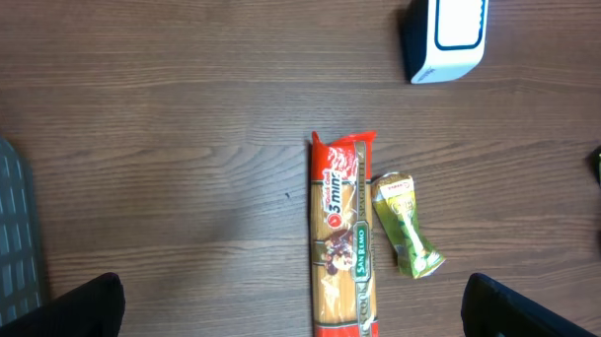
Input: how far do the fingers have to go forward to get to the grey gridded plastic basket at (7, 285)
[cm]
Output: That'd be 13.9 centimetres.
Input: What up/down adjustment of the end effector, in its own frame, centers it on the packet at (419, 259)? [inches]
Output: For the arm to point straight at the packet at (419, 259), its up/down shift in gripper coordinates is 7.6 inches down.
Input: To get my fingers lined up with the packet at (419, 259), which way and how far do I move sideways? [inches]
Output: That's 6.5 inches to the right.
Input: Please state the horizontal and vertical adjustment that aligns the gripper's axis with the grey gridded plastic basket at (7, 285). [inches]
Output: The gripper should go 9.7 inches to the left and 5.4 inches down.
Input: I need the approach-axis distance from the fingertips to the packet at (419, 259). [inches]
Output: Approximately 9.6 inches.
